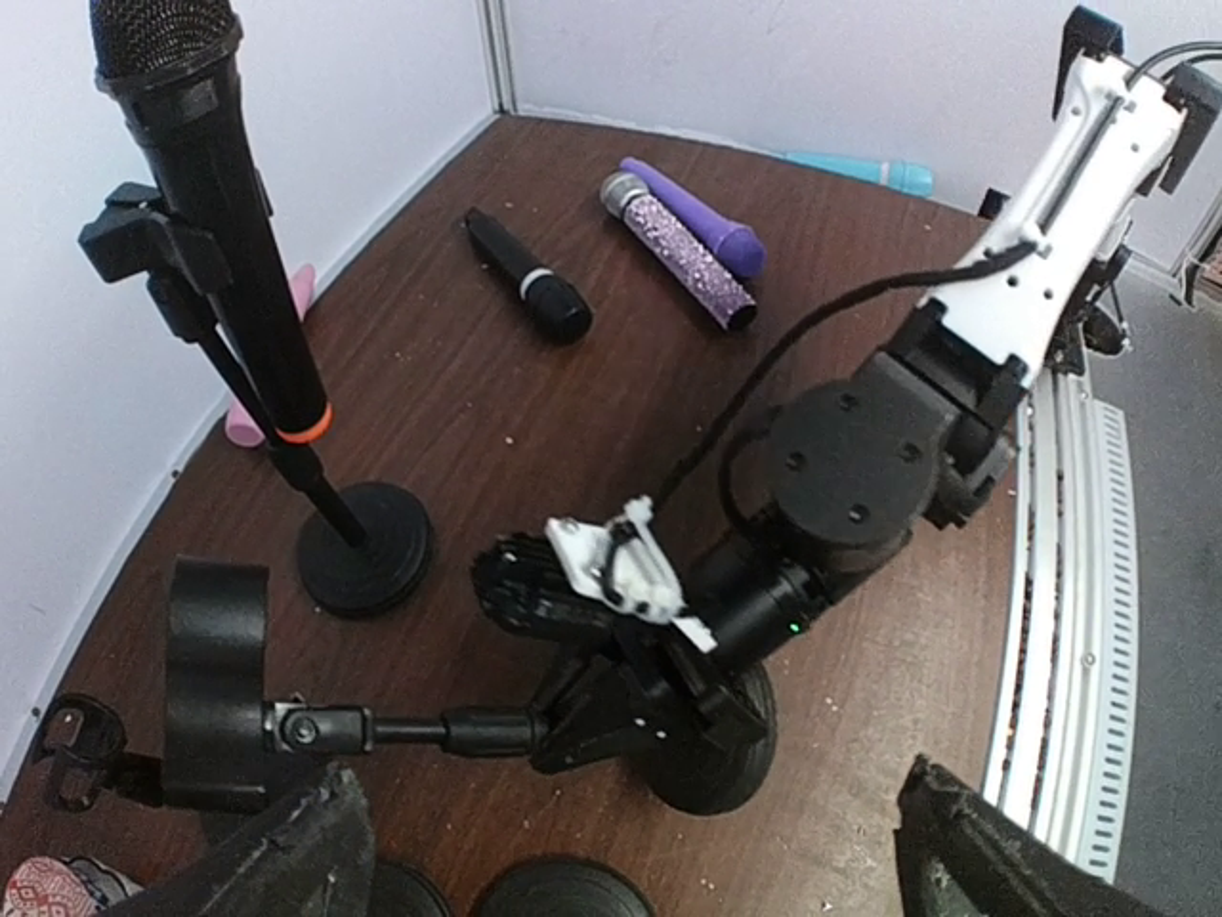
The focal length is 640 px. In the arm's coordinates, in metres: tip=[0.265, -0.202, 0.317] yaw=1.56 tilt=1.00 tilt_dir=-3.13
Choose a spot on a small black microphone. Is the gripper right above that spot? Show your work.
Small black microphone: at (167, 65)
Where the gripper would land: (657, 840)
Gap right in the image ≈ -0.130 m
Gap up in the image ≈ 0.161 m
Image right, in the arm's axes = (cos(yaw), sin(yaw)) = (cos(1.56), sin(1.56)) = (0.011, 1.000)
Image up, in the arm's axes = (-sin(yaw), cos(yaw)) = (-1.000, 0.011)
Move = gap right × image right + gap up × image up = -0.130 × (0.011, 1.000) + 0.161 × (-1.000, 0.011) = (-0.162, -0.128) m
Target = tip + move = (0.265, -0.202) + (-0.162, -0.128) = (0.103, -0.330) m
Distance to move = √((-0.162)² + (-0.128)²) = 0.206 m
Lined up (within 0.02 m)? 0.206 ≥ 0.02, so no
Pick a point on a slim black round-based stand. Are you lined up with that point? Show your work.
Slim black round-based stand: at (363, 581)
Where the gripper would land: (657, 840)
Gap right in the image ≈ -0.204 m
Gap up in the image ≈ 0.163 m
Image right, in the arm's axes = (cos(yaw), sin(yaw)) = (cos(1.56), sin(1.56)) = (0.011, 1.000)
Image up, in the arm's axes = (-sin(yaw), cos(yaw)) = (-1.000, 0.011)
Move = gap right × image right + gap up × image up = -0.204 × (0.011, 1.000) + 0.163 × (-1.000, 0.011) = (-0.165, -0.202) m
Target = tip + move = (0.265, -0.202) + (-0.165, -0.202) = (0.100, -0.404) m
Distance to move = √((-0.165)² + (-0.202)²) = 0.261 m
Lined up (within 0.02 m)? 0.261 ≥ 0.02, so no
